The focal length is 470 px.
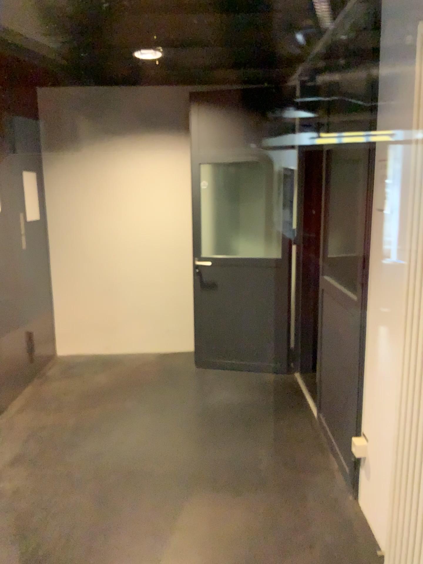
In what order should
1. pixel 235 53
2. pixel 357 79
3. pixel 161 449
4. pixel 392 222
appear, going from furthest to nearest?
1. pixel 235 53
2. pixel 161 449
3. pixel 357 79
4. pixel 392 222

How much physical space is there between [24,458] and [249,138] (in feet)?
9.70

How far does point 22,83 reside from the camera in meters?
3.79

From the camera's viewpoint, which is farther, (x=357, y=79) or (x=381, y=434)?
(x=357, y=79)

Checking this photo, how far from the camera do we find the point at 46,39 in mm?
2988

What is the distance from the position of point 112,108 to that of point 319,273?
2.56 m

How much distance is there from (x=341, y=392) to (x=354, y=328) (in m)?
0.45

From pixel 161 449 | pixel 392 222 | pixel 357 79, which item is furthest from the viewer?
pixel 161 449

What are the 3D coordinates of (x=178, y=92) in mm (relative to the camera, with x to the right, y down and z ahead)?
(-298, -1699, 4398)

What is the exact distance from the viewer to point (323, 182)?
3041mm

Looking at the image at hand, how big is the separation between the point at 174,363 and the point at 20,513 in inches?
87.0

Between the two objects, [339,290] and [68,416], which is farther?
[68,416]

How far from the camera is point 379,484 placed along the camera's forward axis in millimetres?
2000

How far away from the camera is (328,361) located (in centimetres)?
299

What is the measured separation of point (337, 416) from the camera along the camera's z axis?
2713 mm

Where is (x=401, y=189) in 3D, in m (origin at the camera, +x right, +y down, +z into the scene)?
(0.75, -0.34, 1.88)

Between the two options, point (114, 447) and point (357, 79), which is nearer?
point (357, 79)

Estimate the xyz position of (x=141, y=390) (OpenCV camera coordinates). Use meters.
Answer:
(-0.57, 0.93, 3.88)

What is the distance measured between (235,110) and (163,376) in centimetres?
240

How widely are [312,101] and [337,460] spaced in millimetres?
2248

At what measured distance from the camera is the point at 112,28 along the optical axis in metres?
2.86

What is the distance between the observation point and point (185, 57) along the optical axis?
3.41m

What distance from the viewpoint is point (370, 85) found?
219 cm
